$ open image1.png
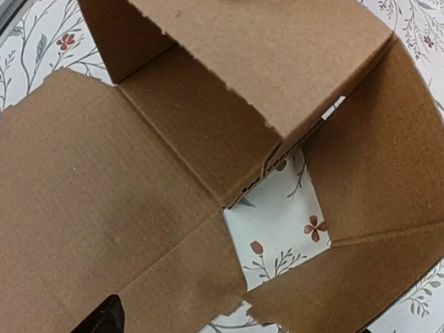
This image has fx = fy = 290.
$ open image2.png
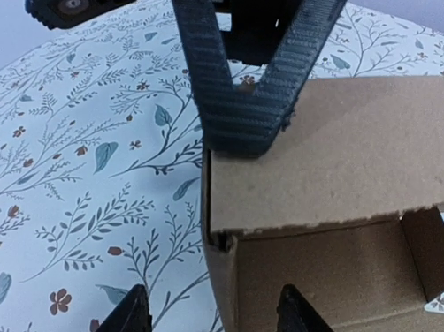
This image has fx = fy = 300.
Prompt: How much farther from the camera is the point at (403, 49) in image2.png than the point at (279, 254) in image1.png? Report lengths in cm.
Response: 15.8 cm.

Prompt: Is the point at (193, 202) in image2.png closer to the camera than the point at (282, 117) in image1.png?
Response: No.

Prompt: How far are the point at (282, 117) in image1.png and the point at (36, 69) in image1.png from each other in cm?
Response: 19.4 cm.

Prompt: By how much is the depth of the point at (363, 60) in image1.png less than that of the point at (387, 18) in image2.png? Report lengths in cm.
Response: 30.4 cm.

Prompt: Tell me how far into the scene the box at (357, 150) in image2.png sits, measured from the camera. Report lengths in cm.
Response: 7.5 cm.

